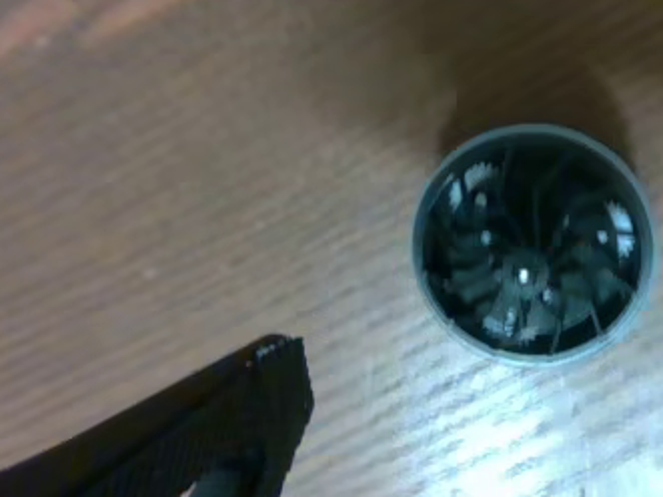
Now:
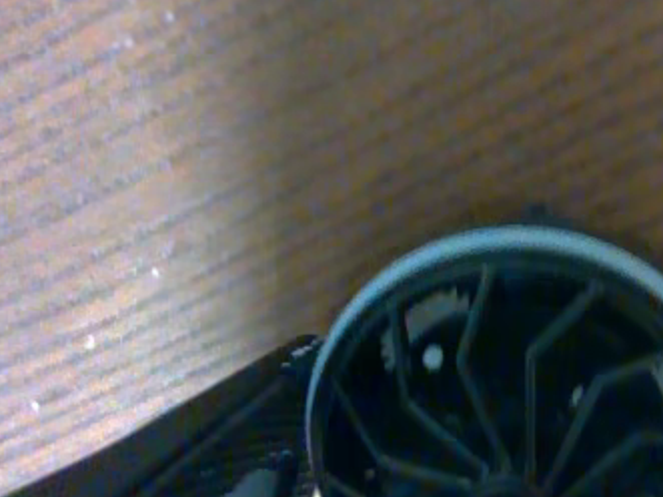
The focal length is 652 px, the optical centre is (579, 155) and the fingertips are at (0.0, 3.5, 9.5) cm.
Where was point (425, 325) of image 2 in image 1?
[474, 182]
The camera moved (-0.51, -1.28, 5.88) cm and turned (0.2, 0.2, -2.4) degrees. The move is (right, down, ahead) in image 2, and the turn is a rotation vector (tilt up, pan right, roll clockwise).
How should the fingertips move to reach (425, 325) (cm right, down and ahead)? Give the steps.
In image 1: (474, 182)
Lens distortion: small
Without the rotation = (474, 182) rotated by (-0.2, -0.2, 2.4) degrees = (471, 180)
Parallax in y = 180 - 325 = -145 px
Pixels from centre = 180 - 155 = 25 px
Depth = (focal length × move down - pixels from centre × move ahead) / parallax = (652 × (-1.28) - 25 × 5.88) / (-145) = (-834.56 - 147) / (-145) = -981.56 / (-145) = 6.8 cm
Right of the camera = (x - centre x) × depth / focal length = (425 - 579) × 6.8 / 652 = -1.6 cm
Down from the camera = (y - centre y) × depth / focal length = (325 - 155) × 6.8 / 652 = 1.8 cm
From the fingertips = (right, down, depth) - fingertips = (-1.6, 1.8, 6.8) - (0.0, 3.5, 9.5) = (-1.6, -1.7, -2.7) cm
Would the fingertips close on that exact spot? no
